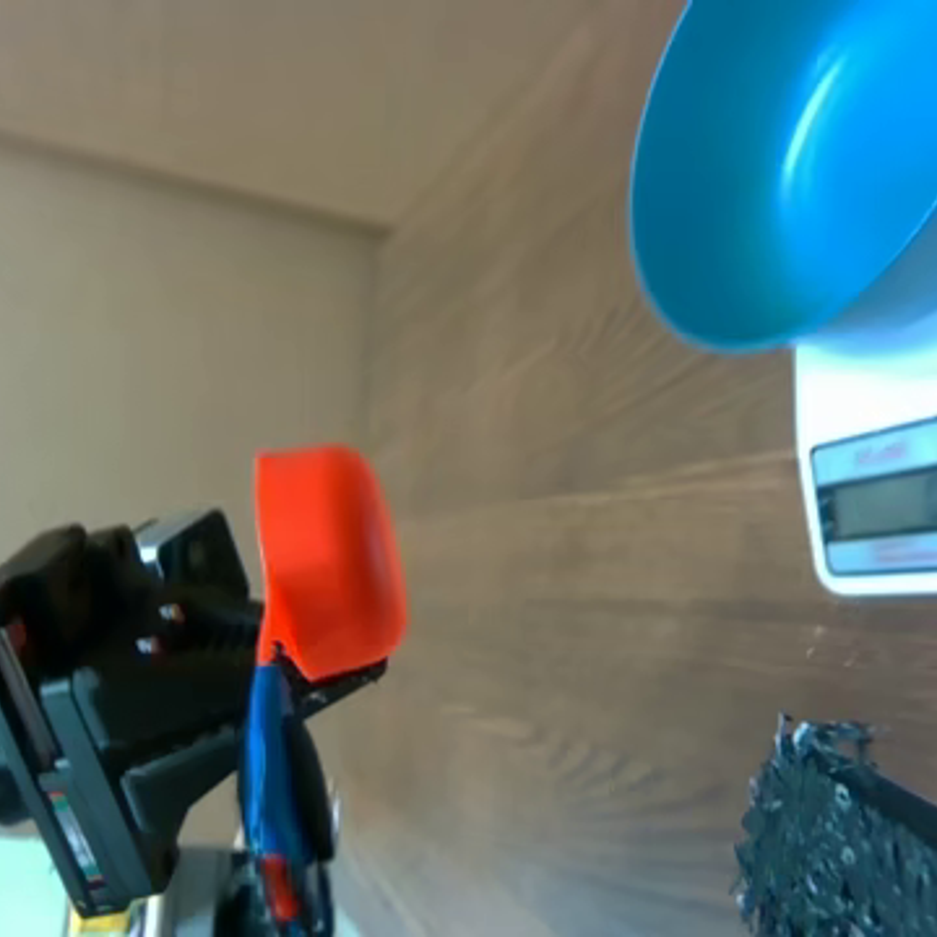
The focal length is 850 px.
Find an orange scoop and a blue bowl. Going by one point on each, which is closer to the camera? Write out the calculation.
Orange scoop: at (334, 620), depth ≈ 20.4 cm
Blue bowl: at (823, 100), depth ≈ 34.0 cm
Depths: 20.4 < 34.0
Closer to the camera: orange scoop
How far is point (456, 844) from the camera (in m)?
0.68
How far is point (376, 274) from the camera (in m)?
1.07
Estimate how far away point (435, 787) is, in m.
0.73
